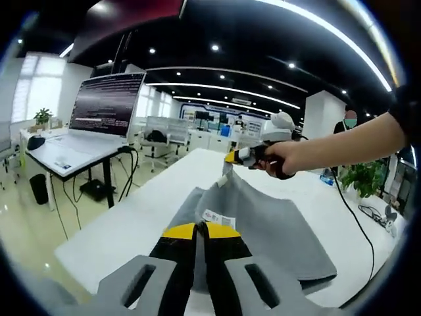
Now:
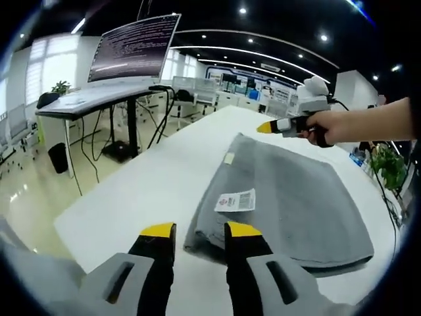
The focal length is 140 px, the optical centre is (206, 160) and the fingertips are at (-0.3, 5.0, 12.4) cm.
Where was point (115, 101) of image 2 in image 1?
[92, 164]
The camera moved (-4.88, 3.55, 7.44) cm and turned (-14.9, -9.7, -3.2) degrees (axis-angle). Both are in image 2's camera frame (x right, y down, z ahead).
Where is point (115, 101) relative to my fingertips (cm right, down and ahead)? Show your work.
Match in image 1: (92, 164)
Lens distortion: too large to triangulate
Estimated depth: about 19.5 cm
Right of the camera: about -16.3 cm
Down from the camera: about -10.5 cm
Offset = (right, down, depth) - fingertips = (-16.3, -10.5, 19.5) - (-0.3, 5.0, 12.4) = (-16.0, -15.5, 7.1) cm
Is that point where the fingertips would close? no
